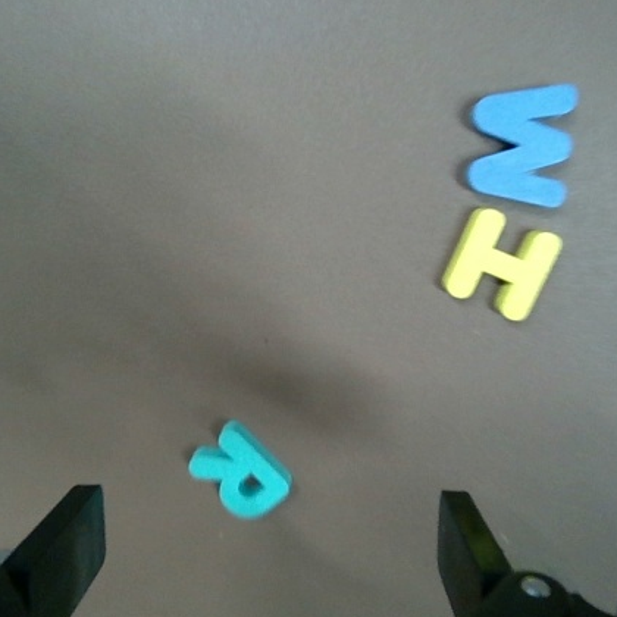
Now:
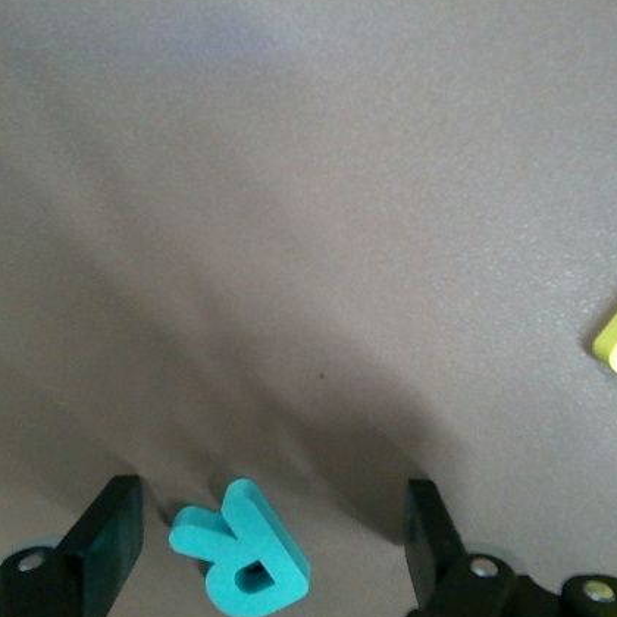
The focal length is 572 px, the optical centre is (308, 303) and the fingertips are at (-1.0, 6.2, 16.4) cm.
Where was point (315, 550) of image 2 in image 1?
[291, 460]
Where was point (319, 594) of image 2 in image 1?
[299, 490]
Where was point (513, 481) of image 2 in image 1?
[419, 389]
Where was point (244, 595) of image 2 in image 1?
[247, 500]
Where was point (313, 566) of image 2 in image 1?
[291, 470]
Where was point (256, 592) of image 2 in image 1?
[254, 497]
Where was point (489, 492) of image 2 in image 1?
[406, 401]
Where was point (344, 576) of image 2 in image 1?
[315, 475]
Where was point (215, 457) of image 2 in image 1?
[209, 408]
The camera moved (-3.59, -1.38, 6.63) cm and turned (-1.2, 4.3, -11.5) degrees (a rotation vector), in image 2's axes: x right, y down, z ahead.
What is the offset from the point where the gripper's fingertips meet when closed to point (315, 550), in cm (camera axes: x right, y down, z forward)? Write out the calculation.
Match in image 1: (291, 460)
Lens distortion: small
With the camera's turn undone = (291, 460) rotated by (1.2, -4.3, 11.5) degrees = (218, 437)
Shift in y = 437 - 550 = -113 px
Pixels from centre = 437 - 303 = 134 px
Depth = (focal length * move down - pixels from centre * move ahead) / shift = (572 * (-1.38) - 134 * 6.63) / (-113) = (-789.36 - 888.42) / (-113) = -1677.78 / (-113) = 14.8 cm
Right of the camera = (x - centre x) * depth / focal length = (315 - 308) * 14.8 / 572 = 0.2 cm
Down from the camera = (y - centre y) * depth / focal length = (550 - 303) * 14.8 / 572 = 6.4 cm
From the fingertips = (right, down, depth) - fingertips = (0.2, 6.4, 14.8) - (-1.0, 6.2, 16.4) = (1.2, 0.2, -1.6) cm
If I closed now, would that point be between the fingertips? yes
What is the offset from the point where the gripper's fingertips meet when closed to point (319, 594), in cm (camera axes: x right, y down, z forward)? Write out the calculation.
Match in image 1: (299, 490)
Lens distortion: small
With the camera's turn undone = (299, 490) rotated by (1.2, -4.3, 11.5) degrees = (220, 468)
Shift in y = 468 - 594 = -126 px
Pixels from centre = 468 - 303 = 165 px
Depth = (focal length * move down - pixels from centre * move ahead) / shift = (572 * (-1.38) - 165 * 6.63) / (-126) = (-789.36 - 1093.95) / (-126) = -1883.31 / (-126) = 14.9 cm
Right of the camera = (x - centre x) * depth / focal length = (319 - 308) * 14.9 / 572 = 0.3 cm
Down from the camera = (y - centre y) * depth / focal length = (594 - 303) * 14.9 / 572 = 7.6 cm
From the fingertips = (right, down, depth) - fingertips = (0.3, 7.6, 14.9) - (-1.0, 6.2, 16.4) = (1.3, 1.4, -1.5) cm
If I closed now, would that point be between the fingertips? maybe
